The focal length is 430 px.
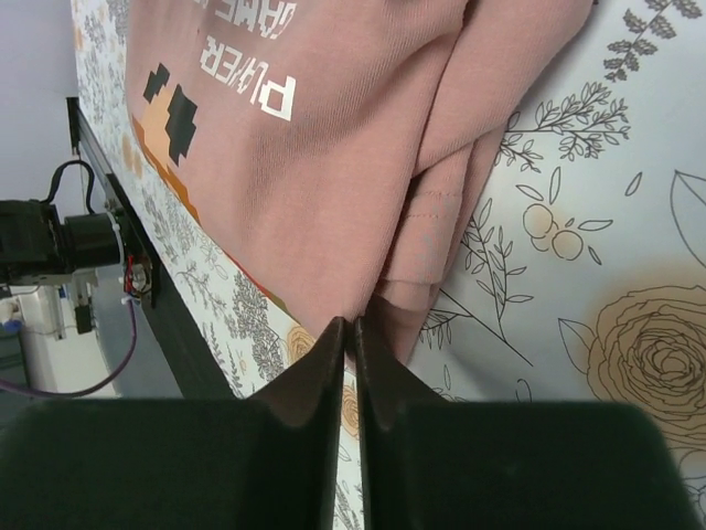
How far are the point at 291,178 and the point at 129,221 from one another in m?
0.421

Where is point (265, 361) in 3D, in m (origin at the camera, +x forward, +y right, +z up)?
(0.279, -0.057, -0.059)

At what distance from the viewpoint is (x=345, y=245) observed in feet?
0.451

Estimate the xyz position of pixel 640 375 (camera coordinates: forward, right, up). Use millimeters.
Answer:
(107, 72, -27)

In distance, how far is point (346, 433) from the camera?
218mm

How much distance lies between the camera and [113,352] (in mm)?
807

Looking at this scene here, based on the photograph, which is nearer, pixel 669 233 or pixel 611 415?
pixel 611 415

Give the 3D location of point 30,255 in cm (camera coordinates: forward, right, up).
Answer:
(42.7, -32.2, 1.4)

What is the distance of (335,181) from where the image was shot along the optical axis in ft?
0.446

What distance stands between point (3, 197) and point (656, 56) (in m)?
0.861

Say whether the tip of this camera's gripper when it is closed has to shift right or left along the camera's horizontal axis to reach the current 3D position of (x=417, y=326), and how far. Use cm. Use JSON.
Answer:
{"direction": "right", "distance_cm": 2.5}

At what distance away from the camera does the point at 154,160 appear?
21.4 centimetres

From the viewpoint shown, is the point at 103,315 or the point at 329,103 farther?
the point at 103,315

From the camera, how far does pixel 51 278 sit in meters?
0.459

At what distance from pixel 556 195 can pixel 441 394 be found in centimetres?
8.4

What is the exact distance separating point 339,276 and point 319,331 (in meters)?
0.025

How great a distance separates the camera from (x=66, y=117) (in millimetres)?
673

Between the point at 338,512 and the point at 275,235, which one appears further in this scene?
the point at 338,512

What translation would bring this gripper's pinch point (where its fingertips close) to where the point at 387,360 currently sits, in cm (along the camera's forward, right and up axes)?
(-4.7, 0.9, -0.2)

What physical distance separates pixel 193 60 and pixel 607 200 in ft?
0.554

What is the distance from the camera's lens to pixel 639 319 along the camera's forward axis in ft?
0.346

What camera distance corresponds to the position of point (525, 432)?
0.107 feet

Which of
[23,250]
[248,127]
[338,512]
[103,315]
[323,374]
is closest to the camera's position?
[323,374]

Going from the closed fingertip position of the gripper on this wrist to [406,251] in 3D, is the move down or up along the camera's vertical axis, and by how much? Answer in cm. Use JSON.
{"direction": "up", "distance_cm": 2.5}

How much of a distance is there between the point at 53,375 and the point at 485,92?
3.044 metres

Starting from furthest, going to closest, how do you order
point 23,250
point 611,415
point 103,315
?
point 103,315
point 23,250
point 611,415

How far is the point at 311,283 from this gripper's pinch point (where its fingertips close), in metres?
0.020
